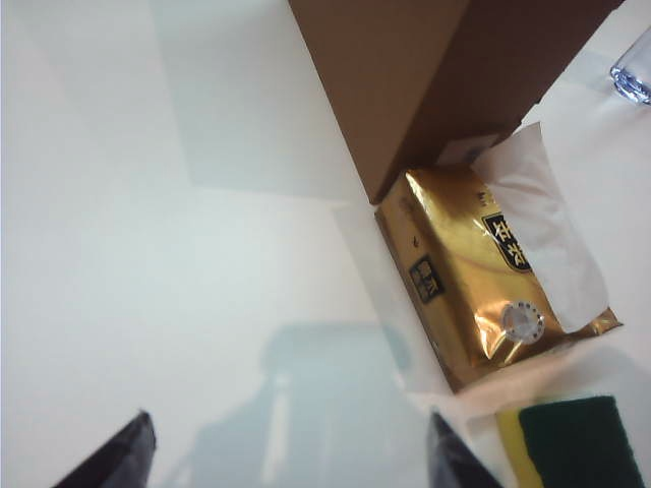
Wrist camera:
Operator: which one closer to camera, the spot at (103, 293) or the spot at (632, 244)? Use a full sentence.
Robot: Comparing the spot at (103, 293) and the spot at (632, 244), the smaller distance from the camera belongs to the spot at (103, 293).
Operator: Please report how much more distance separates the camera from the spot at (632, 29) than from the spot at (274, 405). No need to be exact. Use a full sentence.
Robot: Along the optical axis, the spot at (632, 29) is offset behind the spot at (274, 405) by 29 cm.
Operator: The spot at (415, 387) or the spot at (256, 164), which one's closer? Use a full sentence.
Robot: From the camera's viewpoint, the closer of the spot at (256, 164) and the spot at (415, 387) is the spot at (415, 387).
